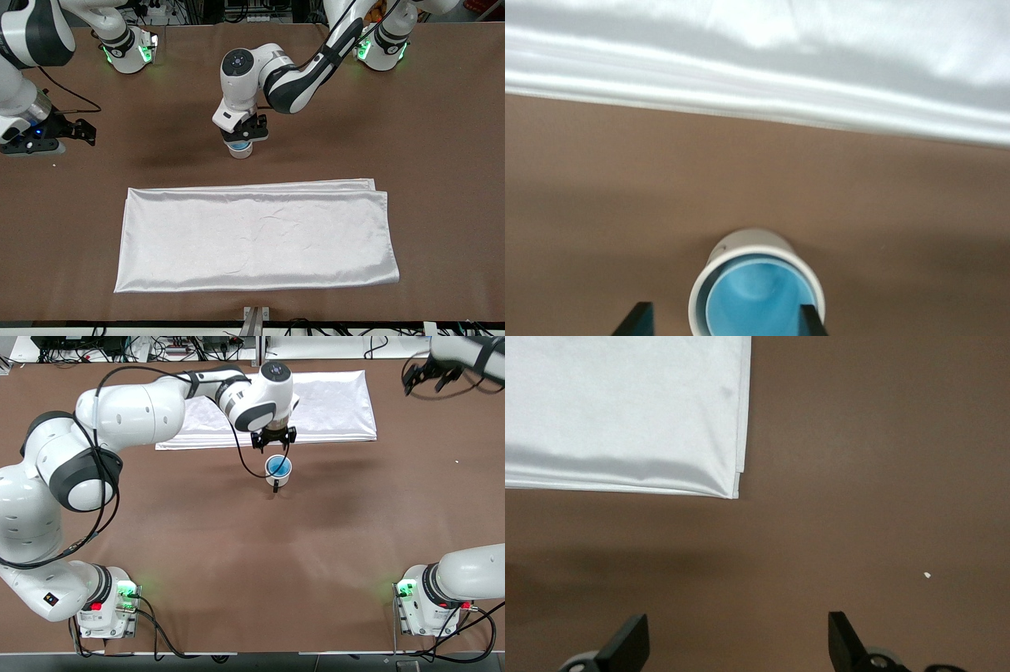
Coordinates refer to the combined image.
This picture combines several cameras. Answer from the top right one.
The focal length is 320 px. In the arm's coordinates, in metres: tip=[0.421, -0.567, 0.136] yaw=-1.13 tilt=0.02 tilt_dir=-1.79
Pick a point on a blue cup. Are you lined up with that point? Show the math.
Blue cup: pixel (756, 312)
Where the gripper would land: (732, 255)
Gap right in the picture ≈ 0.020 m
Gap up in the picture ≈ -0.042 m
Picture right, in the arm's axes = (cos(yaw), sin(yaw)) = (cos(-1.13), sin(-1.13)) = (0.427, -0.904)
Picture up, in the arm's axes = (-sin(yaw), cos(yaw)) = (0.904, 0.427)
Move = gap right × picture right + gap up × picture up = 0.020 × (0.427, -0.904) + (-0.042) × (0.904, 0.427) = (-0.029, -0.036) m
New position = tip + move = (0.421, -0.567) + (-0.029, -0.036) = (0.392, -0.603) m
Length of the move = √((-0.029)² + (-0.036)²) = 0.046 m
Lined up (within 0.02 m)? 0.046 ≥ 0.02, so no
